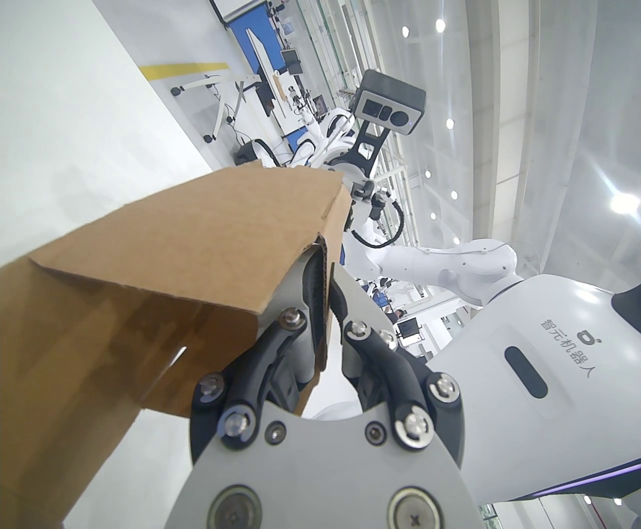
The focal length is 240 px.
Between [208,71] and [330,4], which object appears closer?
[208,71]

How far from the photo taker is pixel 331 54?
203.85 inches

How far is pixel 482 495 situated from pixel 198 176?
74.3 centimetres

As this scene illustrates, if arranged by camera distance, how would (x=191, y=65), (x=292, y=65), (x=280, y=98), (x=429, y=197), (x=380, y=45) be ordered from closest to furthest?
(x=280, y=98)
(x=191, y=65)
(x=292, y=65)
(x=380, y=45)
(x=429, y=197)

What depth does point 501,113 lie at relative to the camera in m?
3.75

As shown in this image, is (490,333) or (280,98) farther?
(280,98)

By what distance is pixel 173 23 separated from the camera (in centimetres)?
224.0

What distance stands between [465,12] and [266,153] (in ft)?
13.45

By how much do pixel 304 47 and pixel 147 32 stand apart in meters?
4.54

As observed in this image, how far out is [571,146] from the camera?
327.4 cm

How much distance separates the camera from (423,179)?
6.15 meters

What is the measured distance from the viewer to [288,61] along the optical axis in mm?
3402

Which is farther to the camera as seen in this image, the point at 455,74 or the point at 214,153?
the point at 455,74

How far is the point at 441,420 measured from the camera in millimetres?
60

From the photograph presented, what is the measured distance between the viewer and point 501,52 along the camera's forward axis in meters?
3.22

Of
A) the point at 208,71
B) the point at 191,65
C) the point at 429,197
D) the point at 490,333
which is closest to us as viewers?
the point at 490,333

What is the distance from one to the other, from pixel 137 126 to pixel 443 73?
571.6 cm

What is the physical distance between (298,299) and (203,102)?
9.738 feet

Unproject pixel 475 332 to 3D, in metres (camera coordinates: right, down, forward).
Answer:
(0.236, 0.108, 0.376)

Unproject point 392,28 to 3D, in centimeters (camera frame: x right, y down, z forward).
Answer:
(129.9, -473.3, 449.7)

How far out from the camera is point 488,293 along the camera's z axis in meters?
0.46

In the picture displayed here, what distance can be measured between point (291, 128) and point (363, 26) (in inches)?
110.09

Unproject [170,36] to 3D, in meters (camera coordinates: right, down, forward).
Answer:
(-1.500, -2.163, 2.087)
